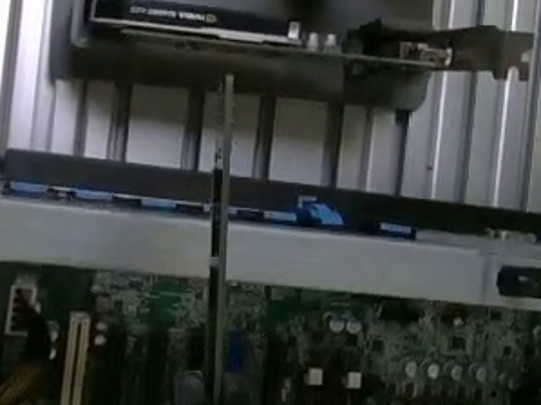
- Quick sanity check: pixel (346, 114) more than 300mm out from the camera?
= Yes
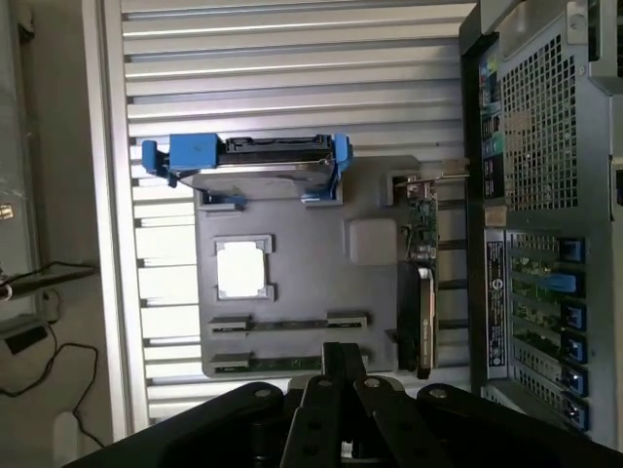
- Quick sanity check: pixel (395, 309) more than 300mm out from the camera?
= Yes
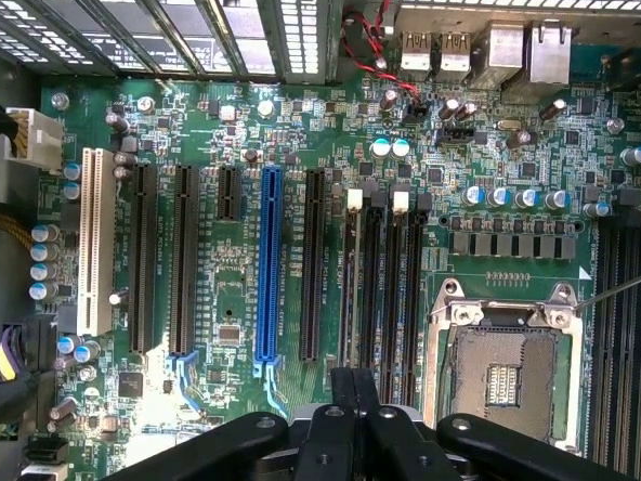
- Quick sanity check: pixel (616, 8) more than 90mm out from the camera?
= Yes
